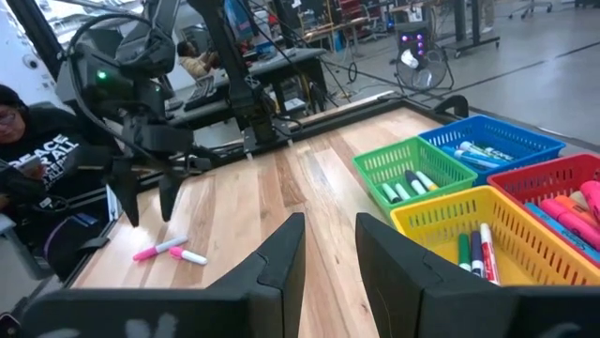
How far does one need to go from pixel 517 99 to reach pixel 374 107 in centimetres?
245.1

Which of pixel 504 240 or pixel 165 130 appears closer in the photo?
pixel 504 240

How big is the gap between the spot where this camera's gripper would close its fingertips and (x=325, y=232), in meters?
0.33

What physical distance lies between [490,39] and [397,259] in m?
5.04

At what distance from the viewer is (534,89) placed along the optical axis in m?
2.64

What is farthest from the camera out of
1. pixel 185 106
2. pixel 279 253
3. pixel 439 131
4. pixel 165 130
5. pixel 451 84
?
pixel 451 84

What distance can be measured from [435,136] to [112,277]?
1.832 feet

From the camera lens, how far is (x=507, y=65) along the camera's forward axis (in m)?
3.25

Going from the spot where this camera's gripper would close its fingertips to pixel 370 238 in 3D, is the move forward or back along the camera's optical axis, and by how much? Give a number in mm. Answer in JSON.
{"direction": "back", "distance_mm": 23}

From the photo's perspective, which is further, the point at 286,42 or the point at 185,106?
the point at 286,42

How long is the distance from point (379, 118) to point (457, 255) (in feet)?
1.60

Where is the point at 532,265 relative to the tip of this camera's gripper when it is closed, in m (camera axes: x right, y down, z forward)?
(0.201, 0.068, 0.164)

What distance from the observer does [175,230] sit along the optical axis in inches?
21.51

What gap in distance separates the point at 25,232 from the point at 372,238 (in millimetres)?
988

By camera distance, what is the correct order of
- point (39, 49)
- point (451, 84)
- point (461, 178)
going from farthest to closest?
point (451, 84) → point (39, 49) → point (461, 178)

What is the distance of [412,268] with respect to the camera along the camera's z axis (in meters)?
0.07

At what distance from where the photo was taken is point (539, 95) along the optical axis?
2.53 metres

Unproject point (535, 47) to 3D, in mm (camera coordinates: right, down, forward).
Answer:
(2724, -1422, 3480)

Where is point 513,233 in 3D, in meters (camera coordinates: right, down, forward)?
(0.206, 0.061, 0.291)

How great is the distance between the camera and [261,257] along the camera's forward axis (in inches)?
2.82

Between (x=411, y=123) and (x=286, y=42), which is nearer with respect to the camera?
(x=411, y=123)

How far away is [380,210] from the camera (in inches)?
17.05

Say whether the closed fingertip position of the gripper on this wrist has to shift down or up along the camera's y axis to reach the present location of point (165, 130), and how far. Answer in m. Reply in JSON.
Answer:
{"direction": "up", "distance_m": 0.072}

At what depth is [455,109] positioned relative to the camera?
0.64 m

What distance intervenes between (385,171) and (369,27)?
15.177ft

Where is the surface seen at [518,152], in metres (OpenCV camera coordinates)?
(0.300, -0.024, 0.413)

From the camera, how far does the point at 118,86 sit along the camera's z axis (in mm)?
399
